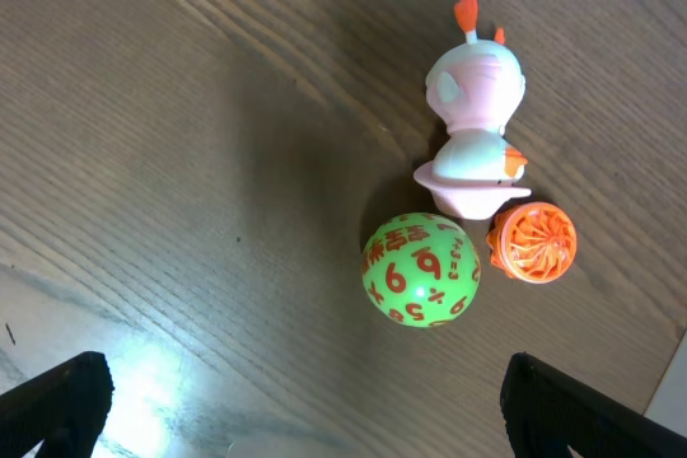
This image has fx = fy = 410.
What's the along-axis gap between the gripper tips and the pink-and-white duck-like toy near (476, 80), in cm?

17.7 cm

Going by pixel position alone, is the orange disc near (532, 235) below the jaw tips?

No

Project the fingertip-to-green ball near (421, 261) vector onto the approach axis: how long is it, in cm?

11.1 cm

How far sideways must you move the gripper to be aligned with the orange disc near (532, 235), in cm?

Right: 14.9 cm

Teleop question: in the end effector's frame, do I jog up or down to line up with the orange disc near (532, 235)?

Down

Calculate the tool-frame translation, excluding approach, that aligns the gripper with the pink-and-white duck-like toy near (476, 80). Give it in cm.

Right: 10.1 cm, then up: 4.5 cm

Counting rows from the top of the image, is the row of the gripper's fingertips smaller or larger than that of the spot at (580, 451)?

Smaller

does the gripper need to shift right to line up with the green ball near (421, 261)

Yes

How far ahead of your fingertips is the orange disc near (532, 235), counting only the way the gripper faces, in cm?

16.2 cm

